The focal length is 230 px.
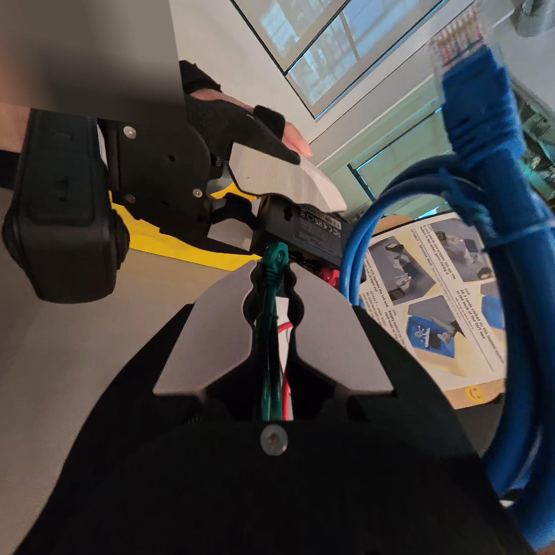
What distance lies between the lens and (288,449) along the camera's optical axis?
4.9 cm

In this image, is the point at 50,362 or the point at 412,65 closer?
the point at 50,362

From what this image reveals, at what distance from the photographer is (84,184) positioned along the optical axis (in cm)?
8.1

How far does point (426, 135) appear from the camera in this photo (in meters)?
3.932

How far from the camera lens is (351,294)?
0.138m

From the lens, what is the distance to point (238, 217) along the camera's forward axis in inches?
6.59

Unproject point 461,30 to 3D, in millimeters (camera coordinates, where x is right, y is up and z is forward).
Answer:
(46, 61, 58)

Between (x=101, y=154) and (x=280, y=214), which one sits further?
(x=280, y=214)

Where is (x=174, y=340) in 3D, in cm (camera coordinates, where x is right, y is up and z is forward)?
(-3.5, -2.1, 7.9)

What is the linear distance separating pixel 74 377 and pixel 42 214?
25.2cm

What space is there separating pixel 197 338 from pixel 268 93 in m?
3.352

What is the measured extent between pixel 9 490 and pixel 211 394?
0.861 feet

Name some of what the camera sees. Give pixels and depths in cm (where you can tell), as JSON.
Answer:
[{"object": "green plug", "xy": [275, 255], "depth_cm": 13.6}, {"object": "red plug", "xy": [328, 275]}, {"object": "blue cord", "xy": [492, 186]}, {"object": "switch", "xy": [312, 237], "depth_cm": 15.6}, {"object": "green cord", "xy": [268, 318]}]

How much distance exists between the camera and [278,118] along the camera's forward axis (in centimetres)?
14.5

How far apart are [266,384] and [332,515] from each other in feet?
0.229

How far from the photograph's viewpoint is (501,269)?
56 mm

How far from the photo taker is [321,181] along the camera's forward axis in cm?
15.3

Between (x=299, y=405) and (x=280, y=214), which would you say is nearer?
(x=280, y=214)
